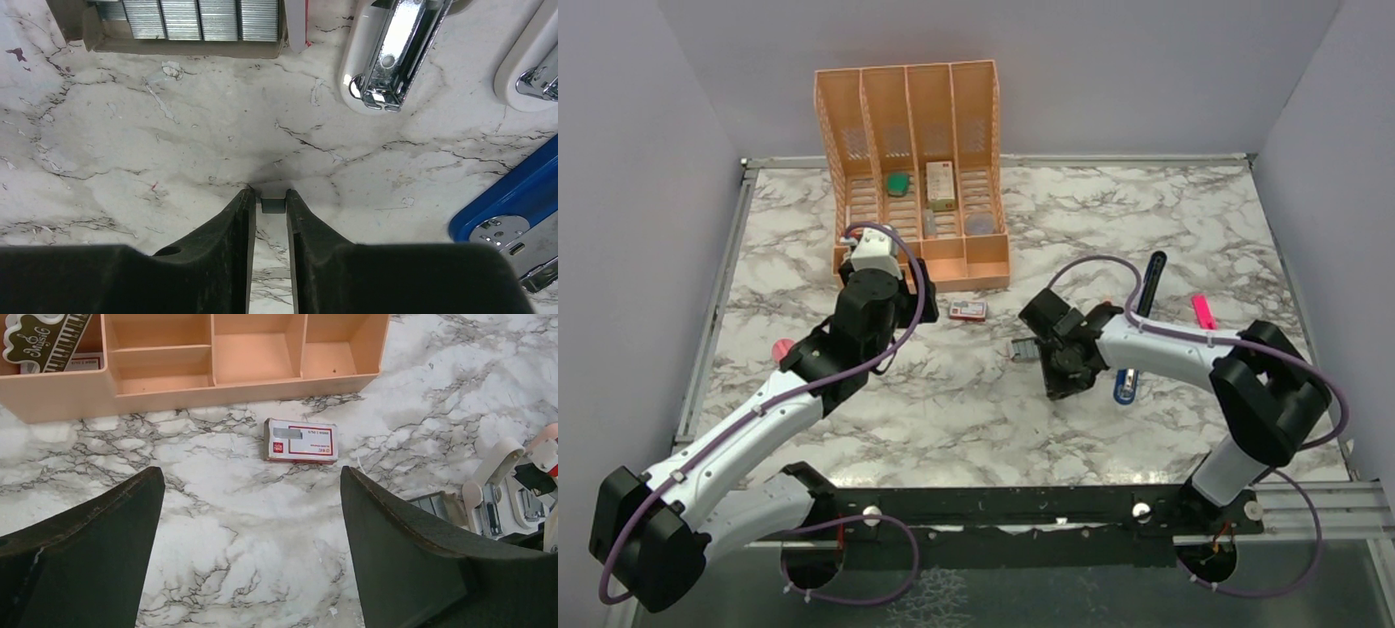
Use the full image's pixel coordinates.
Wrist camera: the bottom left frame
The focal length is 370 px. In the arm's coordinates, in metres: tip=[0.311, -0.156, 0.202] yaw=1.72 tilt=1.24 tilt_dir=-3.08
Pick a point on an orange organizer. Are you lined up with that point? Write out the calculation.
Orange organizer: pixel (178, 381)
Where the gripper would land if lowered straight down: (209, 525)
Gap right in the picture ≈ -0.036 m
Gap up in the picture ≈ 0.126 m
Picture right, in the arm's axes = (cos(yaw), sin(yaw)) = (cos(1.72), sin(1.72)) = (-0.149, 0.989)
Picture up, in the arm's axes = (-sin(yaw), cos(yaw)) = (-0.989, -0.149)
Move = gap right × picture right + gap up × picture up = -0.036 × (-0.149, 0.989) + 0.126 × (-0.989, -0.149) = (-0.119, -0.054) m
Target = tip + move = (0.311, -0.156) + (-0.119, -0.054) = (0.192, -0.210) m
Distance to move = √((-0.119)² + (-0.054)²) = 0.131 m
Lined up (within 0.02 m)? 0.131 ≥ 0.02, so no
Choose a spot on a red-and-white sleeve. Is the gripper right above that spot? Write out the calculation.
Red-and-white sleeve: pixel (301, 441)
Where the gripper would land if lowered straight down: (209, 525)
Gap right in the picture ≈ 0.081 m
Gap up in the picture ≈ 0.075 m
Picture right, in the arm's axes = (cos(yaw), sin(yaw)) = (cos(1.72), sin(1.72)) = (-0.149, 0.989)
Picture up, in the arm's axes = (-sin(yaw), cos(yaw)) = (-0.989, -0.149)
Move = gap right × picture right + gap up × picture up = 0.081 × (-0.149, 0.989) + 0.075 × (-0.989, -0.149) = (-0.086, 0.069) m
Target = tip + move = (0.311, -0.156) + (-0.086, 0.069) = (0.225, -0.087) m
Distance to move = √((-0.086)² + 0.069²) = 0.110 m
Lined up (within 0.02 m)? 0.110 ≥ 0.02, so no
